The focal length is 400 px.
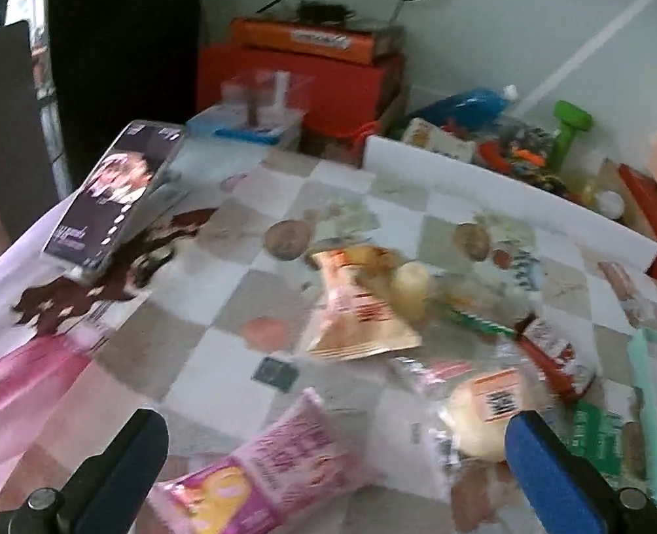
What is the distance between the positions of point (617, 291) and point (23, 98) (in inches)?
30.54

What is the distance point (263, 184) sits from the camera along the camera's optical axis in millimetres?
392

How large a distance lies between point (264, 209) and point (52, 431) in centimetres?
26.1

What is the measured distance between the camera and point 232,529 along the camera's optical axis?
14.7 cm

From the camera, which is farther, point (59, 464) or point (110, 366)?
point (110, 366)

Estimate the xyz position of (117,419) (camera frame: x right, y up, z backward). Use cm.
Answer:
(-12.7, -8.9, -20.4)

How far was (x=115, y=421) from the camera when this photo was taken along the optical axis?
0.664ft

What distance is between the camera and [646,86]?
509mm

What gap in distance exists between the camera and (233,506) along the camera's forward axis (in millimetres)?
154

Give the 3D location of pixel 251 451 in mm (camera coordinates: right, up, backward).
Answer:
(-37, -88, -177)

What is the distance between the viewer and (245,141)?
1.656 feet

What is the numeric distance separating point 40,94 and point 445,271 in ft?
1.741

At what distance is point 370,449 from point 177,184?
316 millimetres

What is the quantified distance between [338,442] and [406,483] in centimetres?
5.3

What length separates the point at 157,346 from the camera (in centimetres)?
24.8

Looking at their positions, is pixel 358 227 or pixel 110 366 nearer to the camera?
pixel 110 366

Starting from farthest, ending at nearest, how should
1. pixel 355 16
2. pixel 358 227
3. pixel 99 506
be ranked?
pixel 355 16
pixel 358 227
pixel 99 506

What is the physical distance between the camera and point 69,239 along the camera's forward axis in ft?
0.960

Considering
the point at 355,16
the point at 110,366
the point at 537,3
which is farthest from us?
the point at 355,16

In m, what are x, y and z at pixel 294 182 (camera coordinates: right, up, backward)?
(-0.035, 0.085, -0.401)

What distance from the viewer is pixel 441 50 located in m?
0.636

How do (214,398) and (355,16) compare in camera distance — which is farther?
(355,16)

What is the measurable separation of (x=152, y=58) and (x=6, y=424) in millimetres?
531
